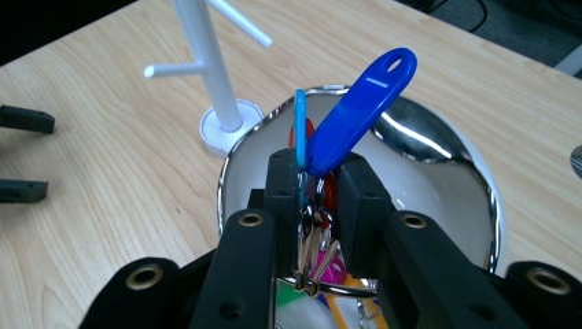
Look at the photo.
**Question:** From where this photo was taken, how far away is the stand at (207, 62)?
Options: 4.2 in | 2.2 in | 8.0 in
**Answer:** 8.0 in

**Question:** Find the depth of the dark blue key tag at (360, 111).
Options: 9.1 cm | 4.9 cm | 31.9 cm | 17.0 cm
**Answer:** 9.1 cm

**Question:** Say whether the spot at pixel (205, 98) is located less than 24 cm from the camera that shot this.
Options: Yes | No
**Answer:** No

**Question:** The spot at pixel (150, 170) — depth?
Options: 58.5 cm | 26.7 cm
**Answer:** 26.7 cm

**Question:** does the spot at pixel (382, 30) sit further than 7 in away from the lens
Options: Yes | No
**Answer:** Yes

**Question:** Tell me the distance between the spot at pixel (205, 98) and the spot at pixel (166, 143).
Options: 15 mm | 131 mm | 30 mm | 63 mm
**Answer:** 63 mm

